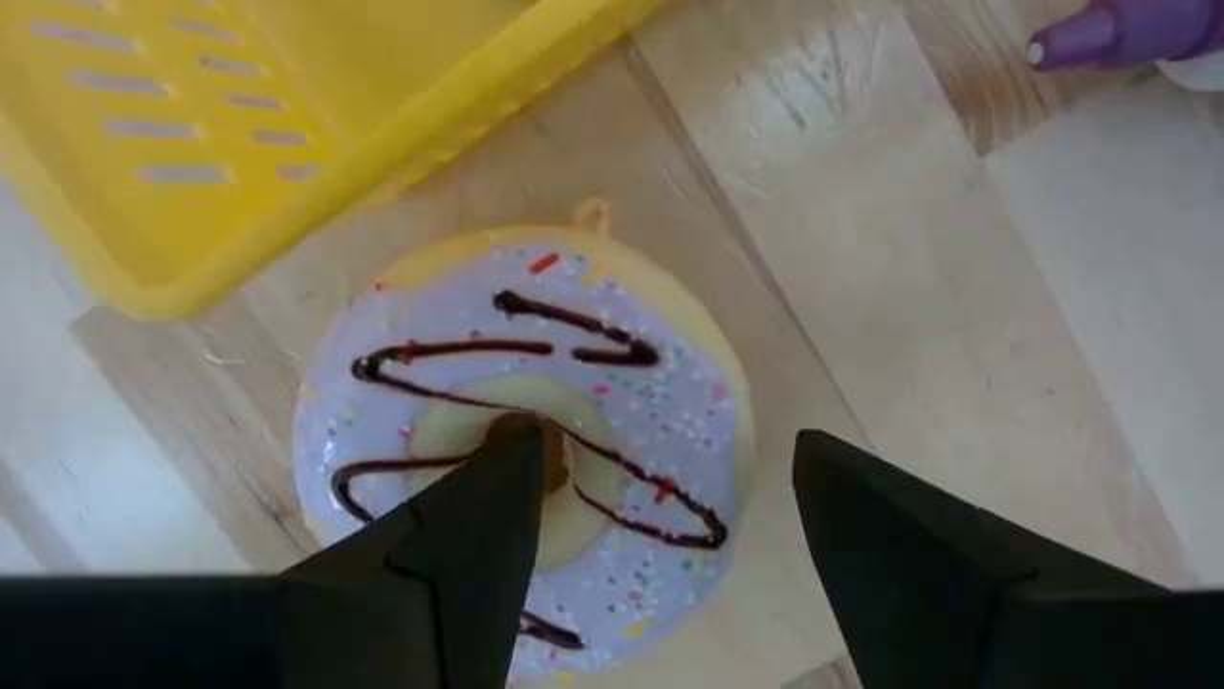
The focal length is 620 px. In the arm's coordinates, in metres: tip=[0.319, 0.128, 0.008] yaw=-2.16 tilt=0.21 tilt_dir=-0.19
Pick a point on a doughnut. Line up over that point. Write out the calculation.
Doughnut: pixel (572, 381)
Where the gripper would land: (671, 453)
Offset right in the picture ≈ -0.016 m
Offset up in the picture ≈ 0.015 m
Picture right, in the arm's axes = (cos(yaw), sin(yaw)) = (cos(-2.16), sin(-2.16)) = (-0.556, -0.831)
Picture up, in the arm's axes = (-sin(yaw), cos(yaw)) = (0.831, -0.556)
Move = offset right * picture right + offset up * picture up = -0.016 * (-0.556, -0.831) + 0.015 * (0.831, -0.556) = (0.021, 0.005) m
Target = tip + move = (0.319, 0.128) + (0.021, 0.005) = (0.340, 0.133) m
Length of the move = sqrt(0.021^2 + 0.005^2) = 0.022 m
Lined up to begin with (within 0.02 m)? 0.022 >= 0.02, so no
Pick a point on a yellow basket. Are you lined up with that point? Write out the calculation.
Yellow basket: pixel (287, 115)
Where the gripper would land: (671, 453)
Offset right in the picture ≈ -0.074 m
Offset up in the picture ≈ 0.060 m
Picture right, in the arm's axes = (cos(yaw), sin(yaw)) = (cos(-2.16), sin(-2.16)) = (-0.556, -0.831)
Picture up, in the arm's axes = (-sin(yaw), cos(yaw)) = (0.831, -0.556)
Move = offset right * picture right + offset up * picture up = -0.074 * (-0.556, -0.831) + 0.060 * (0.831, -0.556) = (0.091, 0.028) m
Target = tip + move = (0.319, 0.128) + (0.091, 0.028) = (0.410, 0.156) m
Length of the move = sqrt(0.091^2 + 0.028^2) = 0.095 m
Lined up (within 0.02 m)? 0.095 >= 0.02, so no
